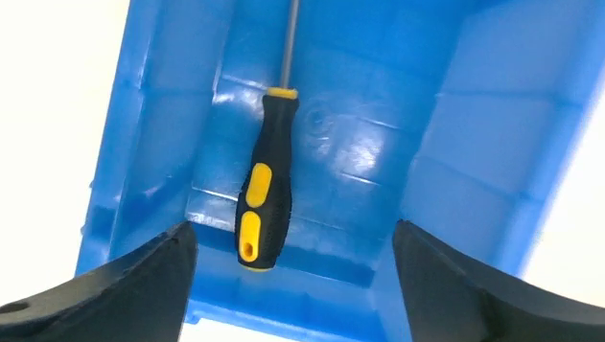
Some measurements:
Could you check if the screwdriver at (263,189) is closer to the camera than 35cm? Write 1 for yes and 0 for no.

1

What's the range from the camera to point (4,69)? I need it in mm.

233mm.

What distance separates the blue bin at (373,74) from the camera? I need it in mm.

241mm.

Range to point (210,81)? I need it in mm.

223mm.

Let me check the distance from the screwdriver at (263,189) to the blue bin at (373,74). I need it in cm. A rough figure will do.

9cm.

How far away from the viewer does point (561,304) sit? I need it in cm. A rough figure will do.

8cm.

